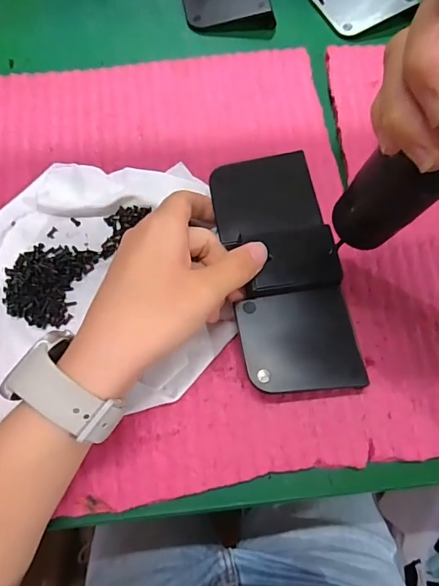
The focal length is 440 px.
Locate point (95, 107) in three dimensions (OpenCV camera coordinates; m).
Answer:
(-0.096, -0.144, 0.348)

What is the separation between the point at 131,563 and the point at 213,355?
13.21 inches

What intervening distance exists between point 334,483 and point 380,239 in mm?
149

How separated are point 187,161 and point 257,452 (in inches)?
8.38

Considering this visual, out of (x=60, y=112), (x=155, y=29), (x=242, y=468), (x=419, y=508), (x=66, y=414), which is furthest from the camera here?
(x=419, y=508)

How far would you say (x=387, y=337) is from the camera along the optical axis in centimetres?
28.2

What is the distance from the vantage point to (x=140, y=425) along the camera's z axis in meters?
0.27

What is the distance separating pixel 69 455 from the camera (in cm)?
22.5

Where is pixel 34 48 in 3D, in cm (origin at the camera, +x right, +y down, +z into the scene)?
(-15.5, -20.4, 37.8)

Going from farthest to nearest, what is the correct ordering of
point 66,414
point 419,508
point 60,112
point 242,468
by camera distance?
1. point 419,508
2. point 60,112
3. point 242,468
4. point 66,414

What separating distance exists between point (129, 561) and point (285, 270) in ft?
1.30

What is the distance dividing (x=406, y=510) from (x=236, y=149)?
80.3 centimetres

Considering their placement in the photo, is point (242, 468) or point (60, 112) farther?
point (60, 112)

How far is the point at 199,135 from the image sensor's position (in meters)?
0.34

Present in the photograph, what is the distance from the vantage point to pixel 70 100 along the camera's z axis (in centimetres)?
35.0

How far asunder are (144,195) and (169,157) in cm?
4.3

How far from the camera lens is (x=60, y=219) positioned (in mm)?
307

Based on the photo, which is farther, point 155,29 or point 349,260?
point 155,29

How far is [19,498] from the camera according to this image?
8.39 inches

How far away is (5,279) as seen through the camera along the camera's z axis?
0.951 ft

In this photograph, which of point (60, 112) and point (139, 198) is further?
point (60, 112)

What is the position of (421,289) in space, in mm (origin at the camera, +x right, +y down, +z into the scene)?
(138, -2, 296)

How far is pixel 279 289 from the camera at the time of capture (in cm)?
26.6
